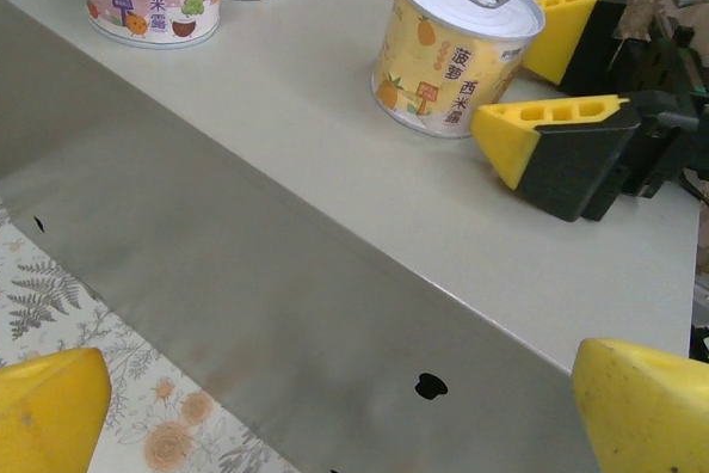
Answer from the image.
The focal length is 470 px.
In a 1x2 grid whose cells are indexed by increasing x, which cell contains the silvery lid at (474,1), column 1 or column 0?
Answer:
Column 1.
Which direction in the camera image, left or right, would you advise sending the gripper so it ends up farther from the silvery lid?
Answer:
Left.
